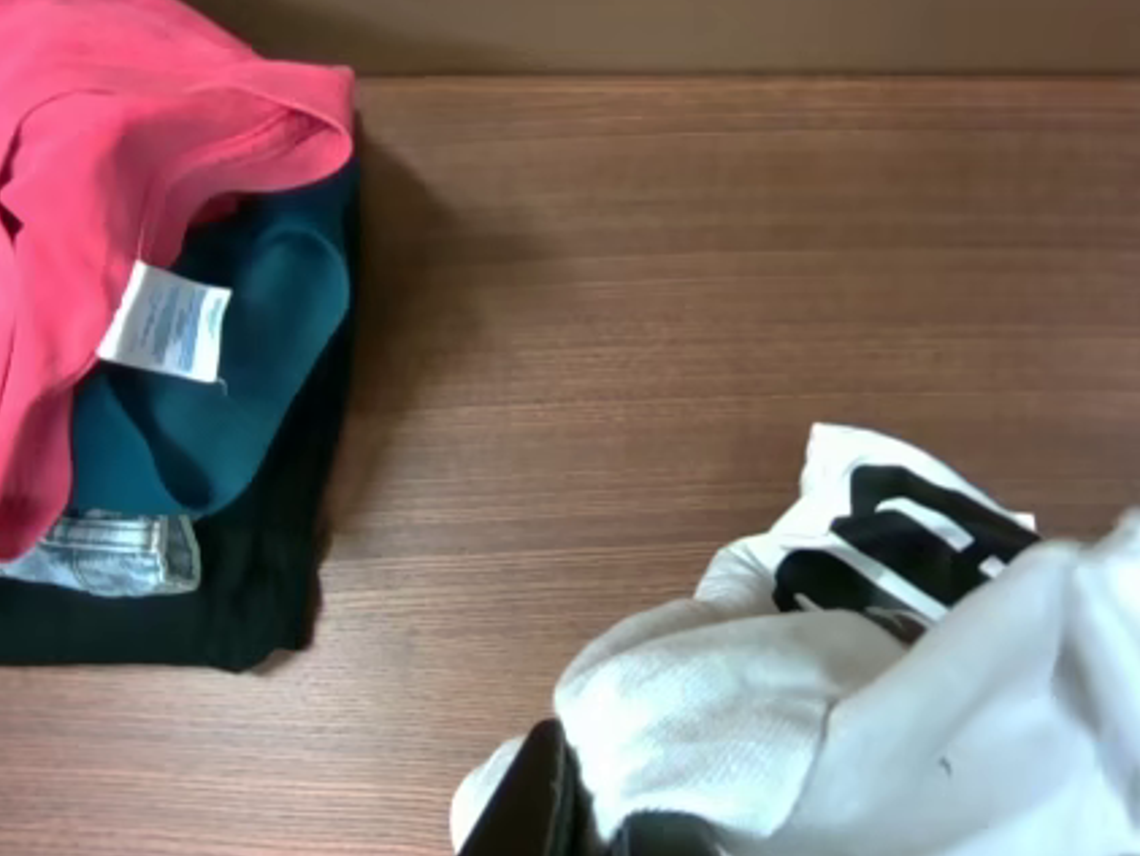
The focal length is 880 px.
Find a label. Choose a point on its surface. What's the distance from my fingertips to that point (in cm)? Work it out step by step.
Where the fingertips would meet: pixel (591, 762), depth: about 9.5 cm
Label: pixel (161, 339), depth: about 29.7 cm
Ahead = object depth - fingertip depth = 29.7 - 9.5 = 20.2 cm
Right of the fingertips: about -14.8 cm
Down from the fingertips: about -7.2 cm
Total distance = sqrt(ahead^2 + right^2 + down^2) = sqrt(20.2^2 + (-14.8)^2 + (-7.2)^2) = 26.1 cm
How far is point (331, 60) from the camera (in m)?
0.446
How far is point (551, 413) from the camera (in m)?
0.403
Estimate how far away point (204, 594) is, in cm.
35.7
